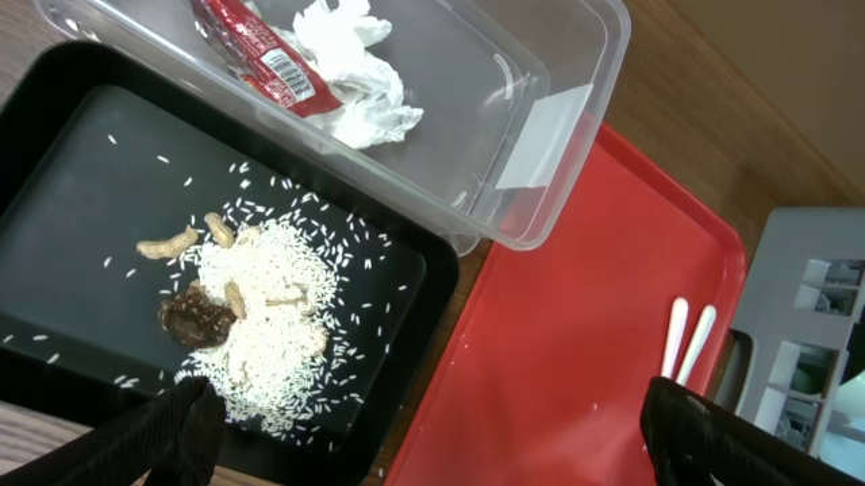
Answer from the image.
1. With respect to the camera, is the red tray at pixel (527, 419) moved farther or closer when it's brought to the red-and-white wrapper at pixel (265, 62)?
Closer
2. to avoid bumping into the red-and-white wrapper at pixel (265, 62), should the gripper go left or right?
Right
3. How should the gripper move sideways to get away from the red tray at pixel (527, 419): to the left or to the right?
Left
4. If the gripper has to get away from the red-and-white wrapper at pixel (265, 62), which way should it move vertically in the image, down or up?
Down
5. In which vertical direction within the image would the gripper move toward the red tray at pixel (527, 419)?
Down
